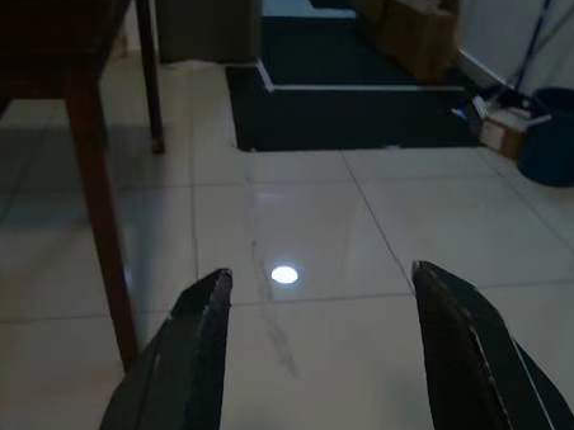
The z-distance from the camera to pixel (272, 371) is 1.101 metres.
Relative to the camera, pixel (465, 371) sits at a depth of 0.081 metres.
Given pixel (74, 102) and pixel (509, 360), the farther one from the lens is pixel (74, 102).
